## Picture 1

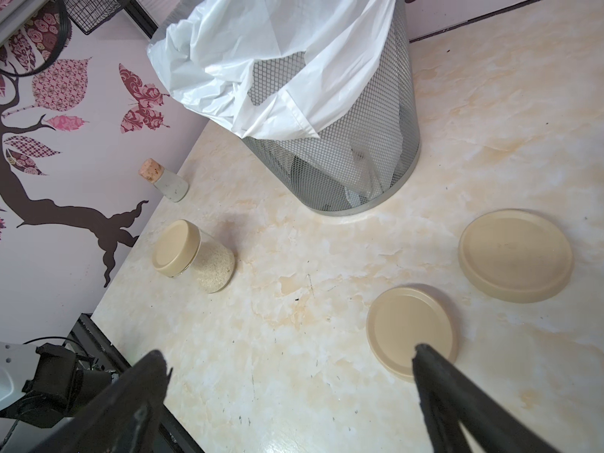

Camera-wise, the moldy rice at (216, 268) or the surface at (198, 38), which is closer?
the surface at (198, 38)
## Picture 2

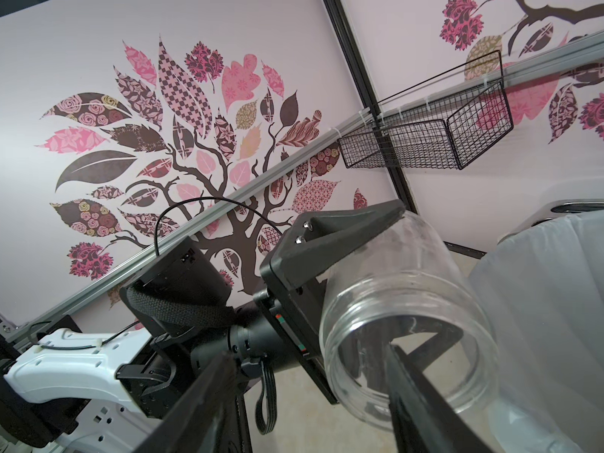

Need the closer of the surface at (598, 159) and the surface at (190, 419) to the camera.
the surface at (190, 419)
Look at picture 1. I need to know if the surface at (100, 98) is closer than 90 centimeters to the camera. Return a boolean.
true
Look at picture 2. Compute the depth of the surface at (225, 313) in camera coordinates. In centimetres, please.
about 20.8 centimeters
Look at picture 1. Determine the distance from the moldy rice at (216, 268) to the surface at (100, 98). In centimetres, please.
about 60.0 centimeters
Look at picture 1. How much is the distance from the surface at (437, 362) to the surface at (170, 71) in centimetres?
about 24.7 centimeters
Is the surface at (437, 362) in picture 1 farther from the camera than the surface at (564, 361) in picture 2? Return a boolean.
false
